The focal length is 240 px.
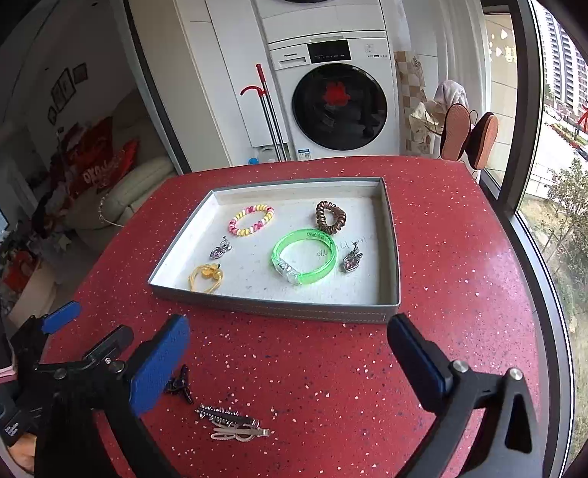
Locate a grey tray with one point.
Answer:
(279, 307)

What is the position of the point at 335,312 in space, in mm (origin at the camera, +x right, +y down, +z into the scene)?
(37, 65, 199)

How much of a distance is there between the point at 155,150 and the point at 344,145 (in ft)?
3.783

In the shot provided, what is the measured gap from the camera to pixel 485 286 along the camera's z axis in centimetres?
19.6

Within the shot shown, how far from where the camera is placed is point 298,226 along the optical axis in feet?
1.061

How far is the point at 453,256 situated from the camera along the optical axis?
0.236 metres

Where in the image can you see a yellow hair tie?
[207, 272]

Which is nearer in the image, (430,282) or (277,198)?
(430,282)

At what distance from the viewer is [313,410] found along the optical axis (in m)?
0.158

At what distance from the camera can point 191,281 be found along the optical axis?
0.917ft

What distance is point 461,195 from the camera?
0.310m

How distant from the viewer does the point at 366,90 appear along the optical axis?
0.962 m

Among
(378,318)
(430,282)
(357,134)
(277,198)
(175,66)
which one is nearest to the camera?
(378,318)

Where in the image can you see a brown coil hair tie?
(330, 216)

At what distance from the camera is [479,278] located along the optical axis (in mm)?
205

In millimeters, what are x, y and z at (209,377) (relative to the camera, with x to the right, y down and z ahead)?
(-84, 137, 194)

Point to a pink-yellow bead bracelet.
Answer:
(251,219)

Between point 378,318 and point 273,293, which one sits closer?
point 378,318

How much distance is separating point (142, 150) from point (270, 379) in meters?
1.657

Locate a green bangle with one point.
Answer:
(304, 256)

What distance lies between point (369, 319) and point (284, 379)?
0.095 meters

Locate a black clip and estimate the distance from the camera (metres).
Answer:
[179,382], 0.181 metres

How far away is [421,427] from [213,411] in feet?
0.597
